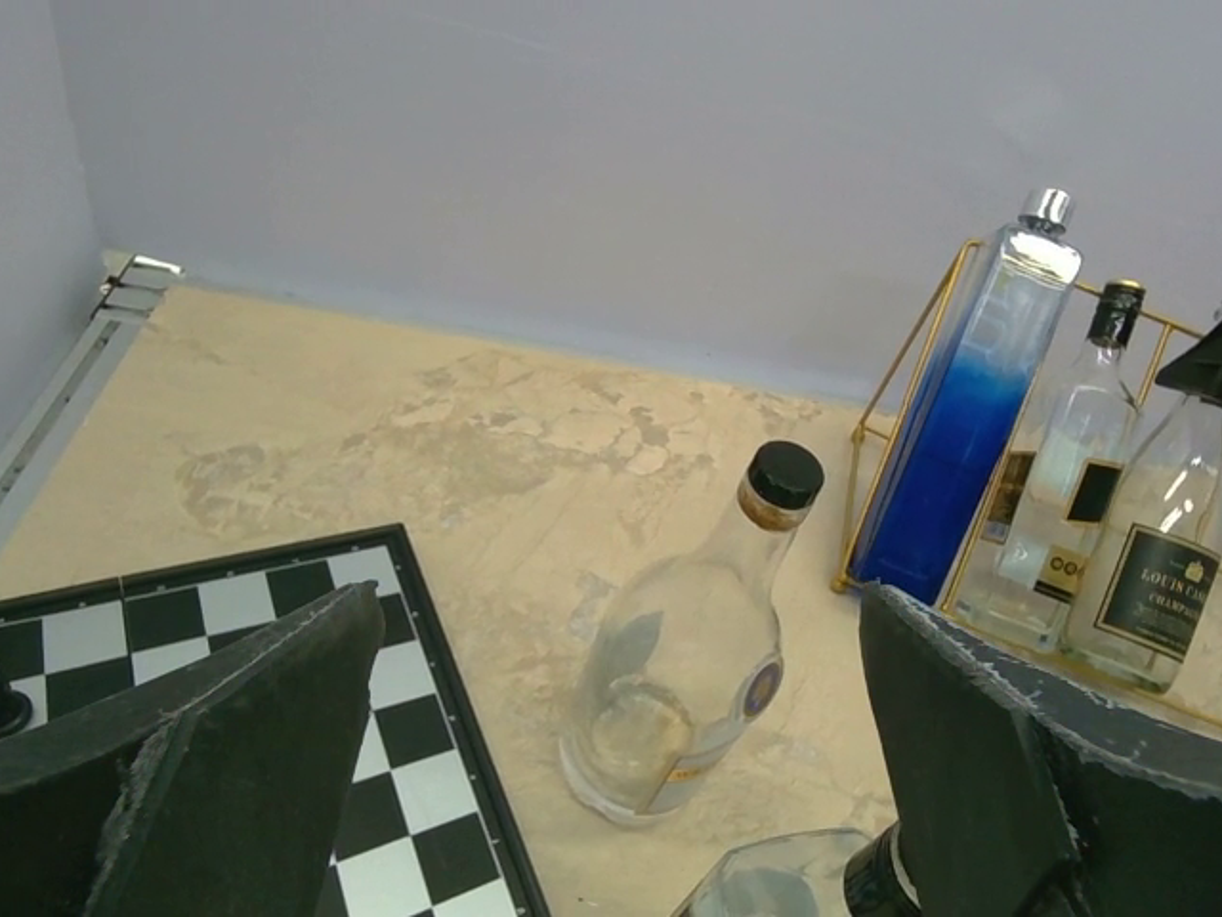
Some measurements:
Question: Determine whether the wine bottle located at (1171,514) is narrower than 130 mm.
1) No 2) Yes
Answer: 2

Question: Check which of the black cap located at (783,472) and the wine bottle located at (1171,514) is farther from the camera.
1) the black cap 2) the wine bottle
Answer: 2

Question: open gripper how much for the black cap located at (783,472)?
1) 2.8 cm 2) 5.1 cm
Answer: 1

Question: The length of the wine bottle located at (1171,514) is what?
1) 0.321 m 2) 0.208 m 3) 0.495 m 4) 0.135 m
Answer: 2

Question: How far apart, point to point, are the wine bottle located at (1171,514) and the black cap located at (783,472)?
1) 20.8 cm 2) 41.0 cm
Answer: 2

